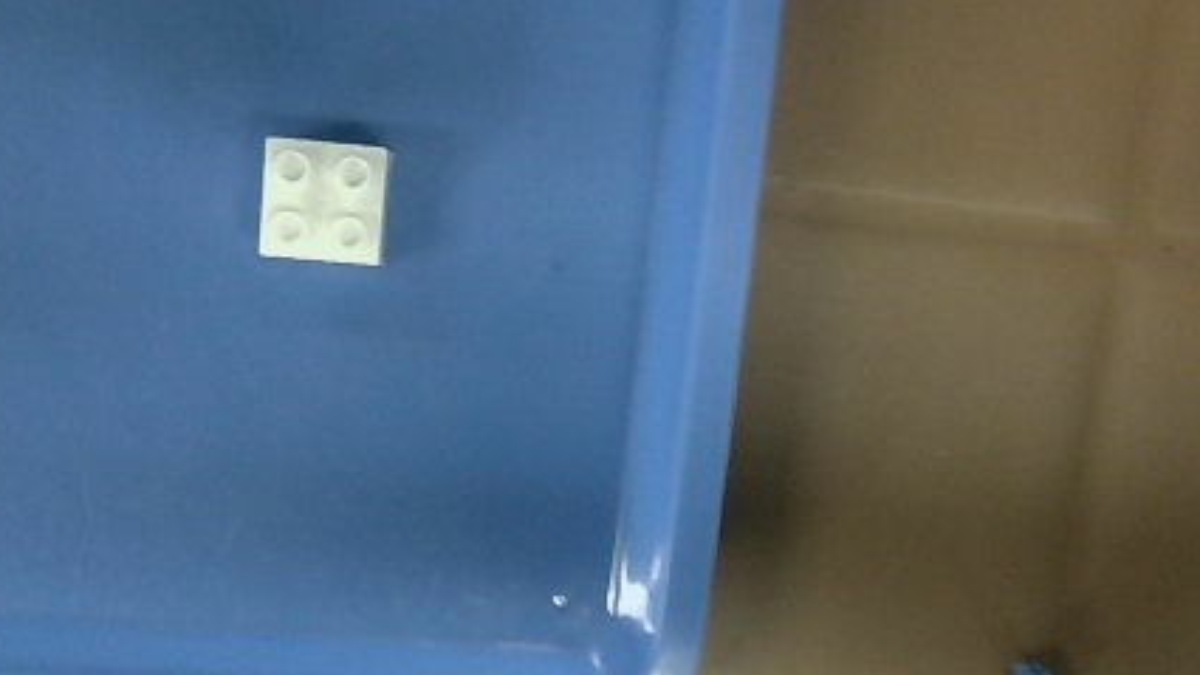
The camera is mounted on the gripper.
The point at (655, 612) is 1.0 in above the work surface.
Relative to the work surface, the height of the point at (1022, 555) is 0.0 in.
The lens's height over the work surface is 15.2 in.
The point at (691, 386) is 1.1 in above the work surface.
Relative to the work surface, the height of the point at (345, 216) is 0.8 in.
